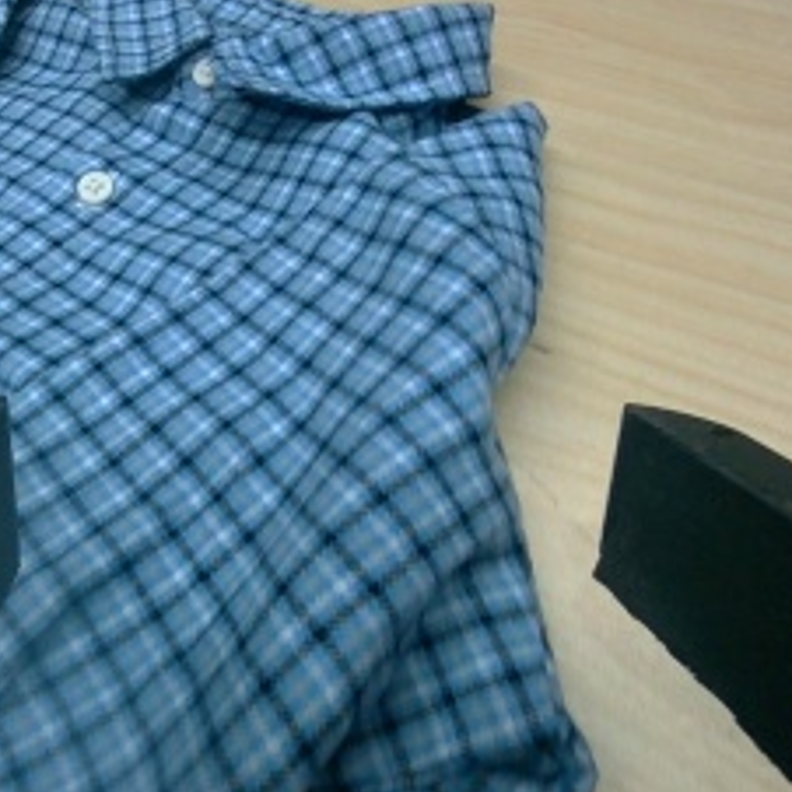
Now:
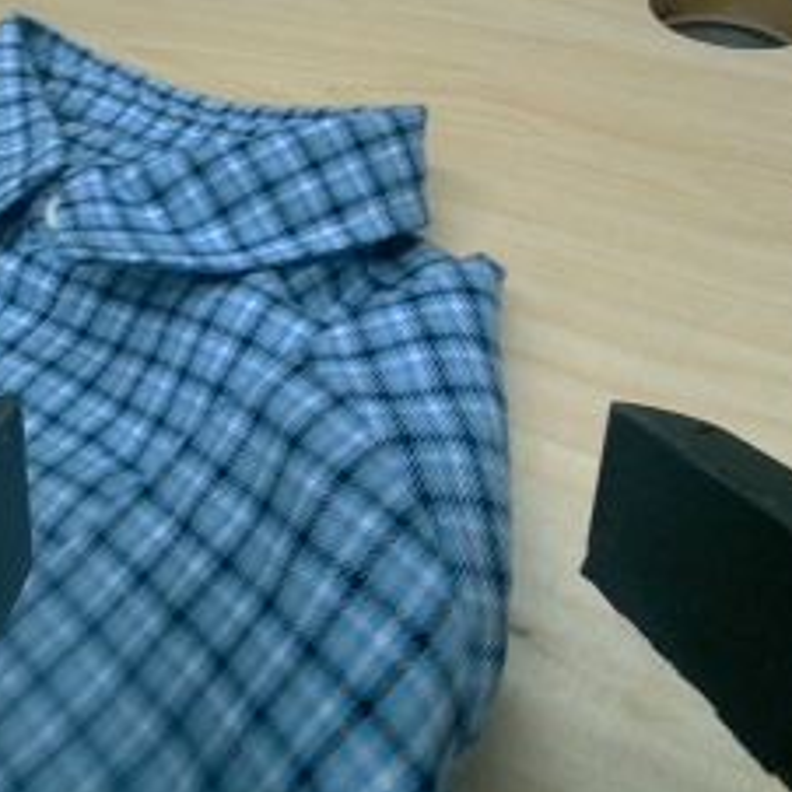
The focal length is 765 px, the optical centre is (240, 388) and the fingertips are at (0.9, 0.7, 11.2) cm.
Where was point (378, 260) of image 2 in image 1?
[448, 121]
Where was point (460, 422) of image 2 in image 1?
[511, 192]
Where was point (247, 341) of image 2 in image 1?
[352, 155]
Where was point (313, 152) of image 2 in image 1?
[407, 28]
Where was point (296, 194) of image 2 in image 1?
[392, 59]
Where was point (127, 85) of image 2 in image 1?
out of view
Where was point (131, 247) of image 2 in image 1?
[269, 85]
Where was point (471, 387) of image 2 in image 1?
[519, 176]
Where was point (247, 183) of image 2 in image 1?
[355, 50]
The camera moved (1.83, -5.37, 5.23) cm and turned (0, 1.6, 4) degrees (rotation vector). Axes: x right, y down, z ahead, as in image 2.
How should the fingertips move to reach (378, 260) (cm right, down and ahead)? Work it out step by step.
In image 1: (448, 121)
Lens distortion: small
Without the rotation = (448, 121) rotated by (0, -1.6, -4) degrees = (406, 110)
Disparity in y = 110 − 260 = -150 px
Pixels from centre = 110 − 388 = -278 px
Depth = (focal length × move down − pixels from centre × move ahead) / disparity = (765 × (-5.37) − (-278) × 5.23) / (-150) = (-4108.05 − (-1453.94)) / (-150) = -2654.11 / (-150) = 17.7 cm
Right of the camera = (x − centre x) × depth / focal length = (378 − 240) × 17.7 / 765 = 3.2 cm
Down from the camera = (y − centre y) × depth / focal length = (260 − 388) × 17.7 / 765 = -3.0 cm
Offset = (right, down, depth) − fingertips = (3.2, -3.0, 17.7) − (0.9, 0.7, 11.2) = (2.3, -3.7, 6.5) cm
Between the fingers? no
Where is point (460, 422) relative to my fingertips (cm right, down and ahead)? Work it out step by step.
In image 1: (511, 192)
Lens distortion: small
Without the rotation = (511, 192) rotated by (0, -1.6, -4) degrees = (473, 176)
Disparity in y = 176 − 422 = -246 px
Pixels from centre = 176 − 388 = -212 px
Depth = (focal length × move down − pixels from centre × move ahead) / disparity = (765 × (-5.37) − (-212) × 5.23) / (-246) = (-4108.05 − (-1108.76)) / (-246) = -2999.29 / (-246) = 12.2 cm
Right of the camera = (x − centre x) × depth / focal length = (460 − 240) × 12.2 / 765 = 3.5 cm
Down from the camera = (y − centre y) × depth / focal length = (422 − 388) × 12.2 / 765 = 0.5 cm
Offset = (right, down, depth) − fingertips = (3.5, 0.5, 12.2) − (0.9, 0.7, 11.2) = (2.6, -0.2, 1.0) cm
Between the fingers? maybe
